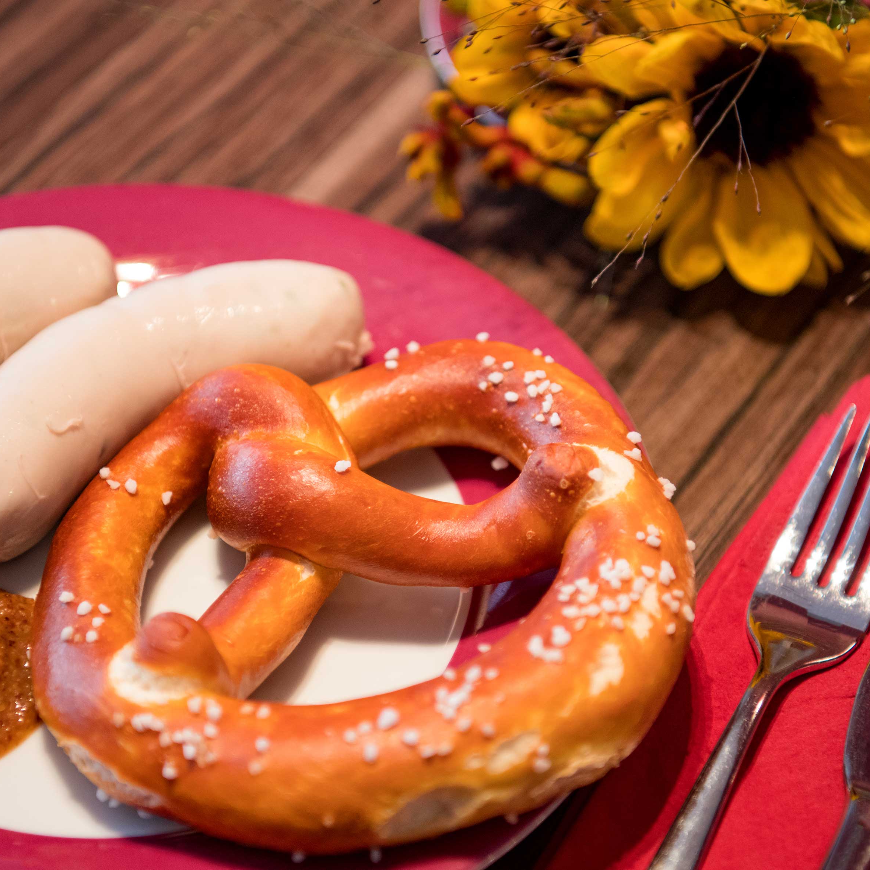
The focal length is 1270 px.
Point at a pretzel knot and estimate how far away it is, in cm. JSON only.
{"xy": [381, 536], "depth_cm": 28.7}
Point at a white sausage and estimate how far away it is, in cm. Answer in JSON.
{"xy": [123, 391], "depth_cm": 30.8}
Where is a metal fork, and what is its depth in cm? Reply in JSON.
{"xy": [799, 616], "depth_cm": 30.4}
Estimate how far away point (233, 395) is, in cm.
30.3
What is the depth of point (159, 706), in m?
0.261
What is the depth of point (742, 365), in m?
0.368
